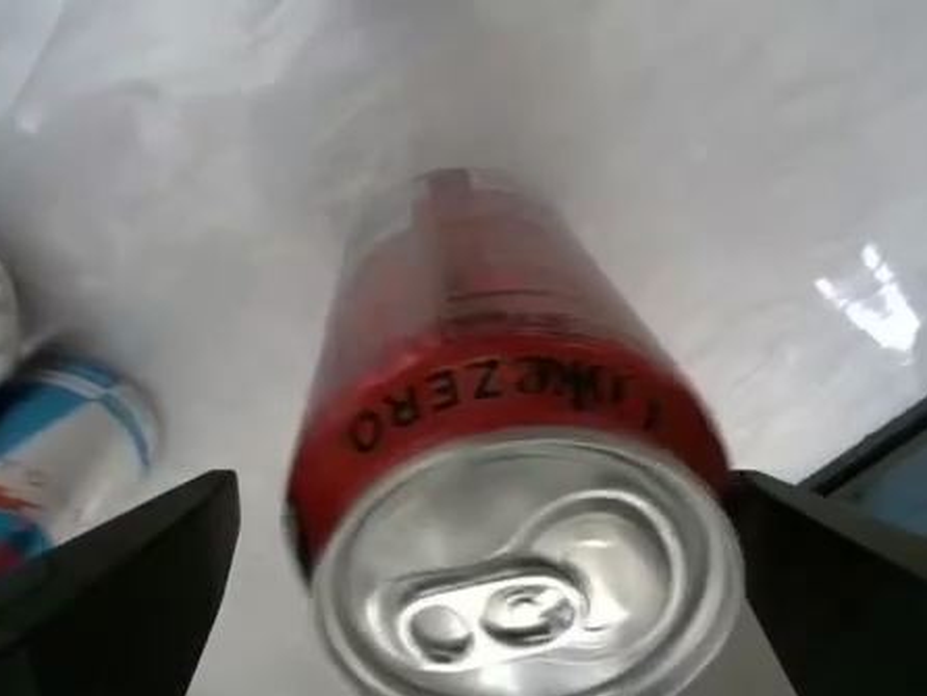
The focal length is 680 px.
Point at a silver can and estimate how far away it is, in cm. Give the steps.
Pixel: (528, 580)
Endpoints: (312, 586), (740, 586)
Size in pixels = 740 - 312 = 428 px
Actual size ~ 5.4 cm
Depth = focal length * actual size / size in pixels = 680 * 5.4 / 428 = 8.6 cm
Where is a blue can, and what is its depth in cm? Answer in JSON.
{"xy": [44, 453], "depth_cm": 16.3}
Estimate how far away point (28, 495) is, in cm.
15.2
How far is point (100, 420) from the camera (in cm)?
18.4
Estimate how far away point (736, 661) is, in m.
0.276
